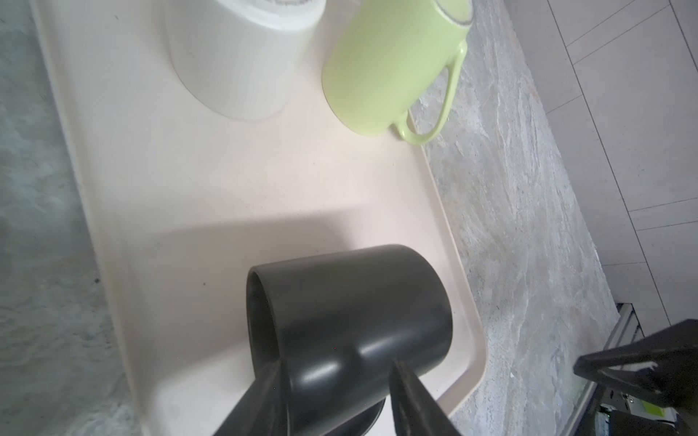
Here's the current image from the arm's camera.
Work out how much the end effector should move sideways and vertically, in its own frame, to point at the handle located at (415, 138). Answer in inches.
Right by 3 inches; up by 2 inches.
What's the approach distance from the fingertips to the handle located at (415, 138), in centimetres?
Roughly 20 centimetres.
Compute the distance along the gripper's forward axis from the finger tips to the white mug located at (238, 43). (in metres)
Roughly 0.09 metres.
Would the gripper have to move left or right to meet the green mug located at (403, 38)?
Right.
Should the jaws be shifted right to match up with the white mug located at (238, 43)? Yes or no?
No.
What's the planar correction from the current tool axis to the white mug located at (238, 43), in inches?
Left by 2 inches; up by 4 inches.
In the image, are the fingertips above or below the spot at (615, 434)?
Above.
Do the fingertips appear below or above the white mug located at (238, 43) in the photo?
Below.
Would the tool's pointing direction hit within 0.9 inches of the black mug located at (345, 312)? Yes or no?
Yes.
